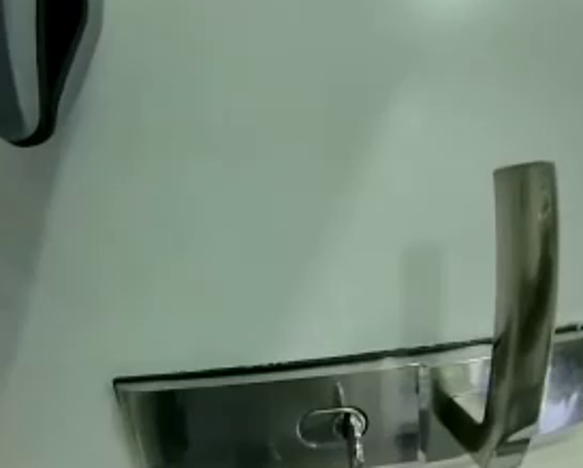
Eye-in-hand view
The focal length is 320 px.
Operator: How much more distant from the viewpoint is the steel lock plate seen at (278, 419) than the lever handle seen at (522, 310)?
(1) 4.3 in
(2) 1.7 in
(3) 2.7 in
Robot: (2)
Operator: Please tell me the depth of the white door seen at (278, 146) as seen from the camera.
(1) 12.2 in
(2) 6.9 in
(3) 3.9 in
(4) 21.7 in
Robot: (2)
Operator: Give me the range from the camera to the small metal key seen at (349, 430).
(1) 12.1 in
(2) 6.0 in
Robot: (2)
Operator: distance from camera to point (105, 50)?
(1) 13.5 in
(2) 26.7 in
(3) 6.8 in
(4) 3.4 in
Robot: (3)
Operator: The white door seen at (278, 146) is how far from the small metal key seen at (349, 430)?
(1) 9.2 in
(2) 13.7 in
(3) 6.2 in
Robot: (3)
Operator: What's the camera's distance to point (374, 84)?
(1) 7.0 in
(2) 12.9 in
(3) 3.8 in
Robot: (1)
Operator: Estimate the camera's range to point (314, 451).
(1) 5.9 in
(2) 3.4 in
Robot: (1)
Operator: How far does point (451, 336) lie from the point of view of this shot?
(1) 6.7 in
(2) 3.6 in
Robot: (1)
